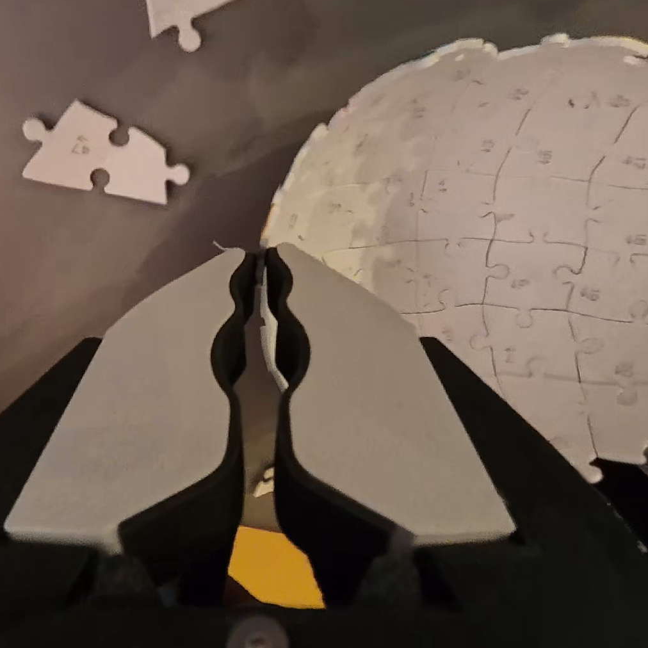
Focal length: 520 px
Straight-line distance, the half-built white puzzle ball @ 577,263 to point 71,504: 6.2 inches.
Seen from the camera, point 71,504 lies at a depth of 2.5 inches.
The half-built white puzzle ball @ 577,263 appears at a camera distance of 6.7 inches.
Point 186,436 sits 2.9 inches from the camera.
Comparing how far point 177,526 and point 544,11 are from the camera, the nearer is point 177,526.
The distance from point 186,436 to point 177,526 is 0.5 inches.
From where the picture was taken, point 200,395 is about 3.2 inches away.
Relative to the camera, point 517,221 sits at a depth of 6.7 inches.
